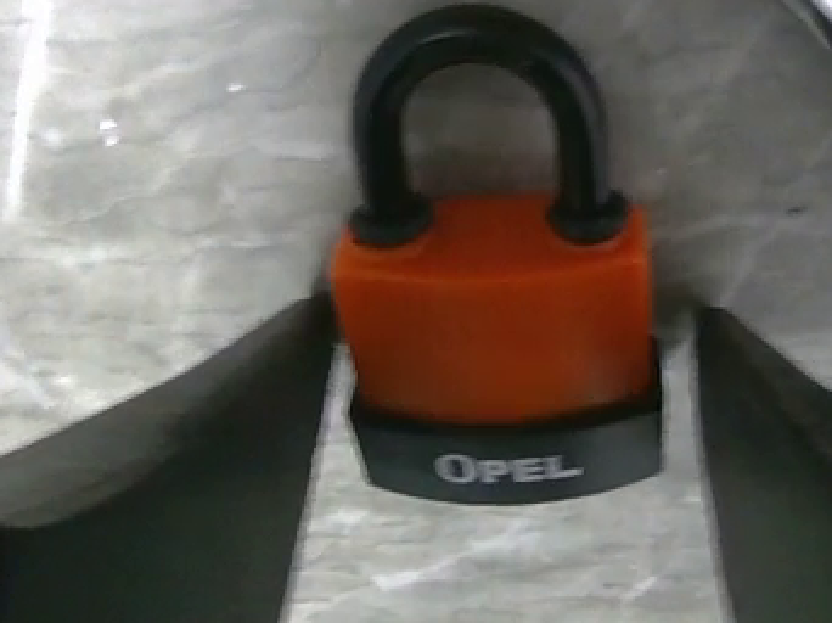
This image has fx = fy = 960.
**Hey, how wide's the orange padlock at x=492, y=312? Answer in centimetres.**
about 4.1 cm

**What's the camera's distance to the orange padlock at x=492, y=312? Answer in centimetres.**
about 12.2 cm

